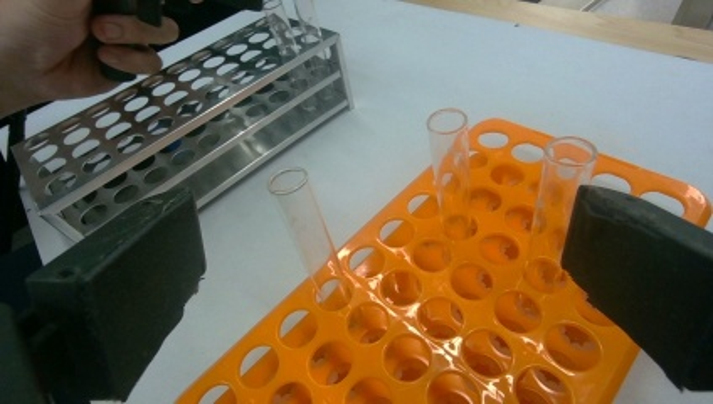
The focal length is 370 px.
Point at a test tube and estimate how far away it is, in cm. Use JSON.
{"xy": [446, 123], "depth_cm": 14.0}
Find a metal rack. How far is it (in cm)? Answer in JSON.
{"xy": [132, 137], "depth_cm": 25.0}
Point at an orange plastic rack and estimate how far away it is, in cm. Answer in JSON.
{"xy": [439, 327], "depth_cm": 15.6}
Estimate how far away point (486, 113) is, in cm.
31.3
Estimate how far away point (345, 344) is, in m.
0.16
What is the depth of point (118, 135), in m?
0.25
